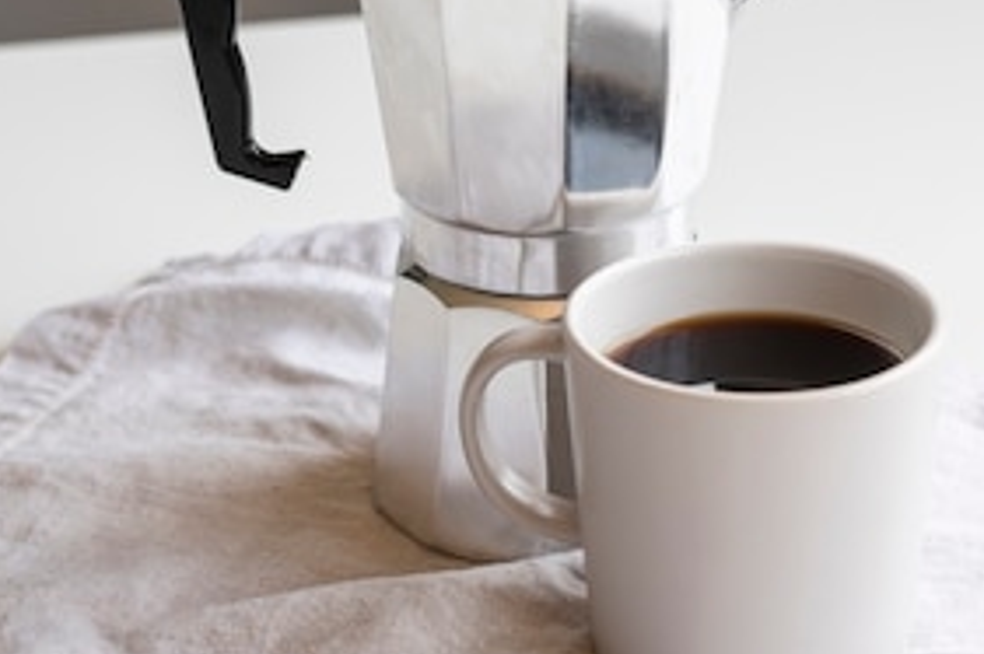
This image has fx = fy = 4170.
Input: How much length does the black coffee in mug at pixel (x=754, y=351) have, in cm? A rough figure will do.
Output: 7
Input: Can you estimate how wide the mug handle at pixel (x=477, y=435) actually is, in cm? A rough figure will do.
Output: 3
